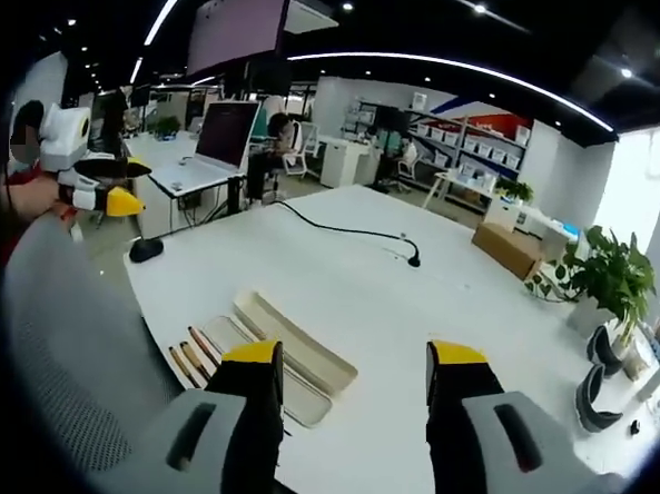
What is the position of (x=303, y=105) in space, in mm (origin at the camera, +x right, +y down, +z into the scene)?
(-805, -3890, 5627)

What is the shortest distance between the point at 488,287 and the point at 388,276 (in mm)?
332

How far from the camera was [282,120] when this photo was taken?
2131 millimetres

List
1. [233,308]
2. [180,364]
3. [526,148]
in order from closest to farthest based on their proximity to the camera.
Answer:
[180,364], [233,308], [526,148]

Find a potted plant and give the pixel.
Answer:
[610,275]

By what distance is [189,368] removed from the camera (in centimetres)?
27.2

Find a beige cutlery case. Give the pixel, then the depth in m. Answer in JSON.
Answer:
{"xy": [296, 346], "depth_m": 0.351}

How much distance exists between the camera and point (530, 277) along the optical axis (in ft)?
2.09

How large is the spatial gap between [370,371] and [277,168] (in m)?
2.52

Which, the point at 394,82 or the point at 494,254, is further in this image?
the point at 394,82

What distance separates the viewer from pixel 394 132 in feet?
12.51

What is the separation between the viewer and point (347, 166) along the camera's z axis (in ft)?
12.74

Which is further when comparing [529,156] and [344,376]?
[529,156]

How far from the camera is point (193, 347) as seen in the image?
0.31 m

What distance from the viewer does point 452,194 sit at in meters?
4.39

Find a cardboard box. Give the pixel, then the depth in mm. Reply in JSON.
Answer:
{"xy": [504, 248], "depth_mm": 726}

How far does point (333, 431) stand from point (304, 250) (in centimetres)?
44.9

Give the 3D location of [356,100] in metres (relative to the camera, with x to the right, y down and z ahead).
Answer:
(0.661, -3.991, 5.512)

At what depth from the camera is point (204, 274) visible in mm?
460

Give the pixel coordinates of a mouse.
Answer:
(145,248)

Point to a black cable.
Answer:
(347,231)

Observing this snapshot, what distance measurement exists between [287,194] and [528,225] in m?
4.43
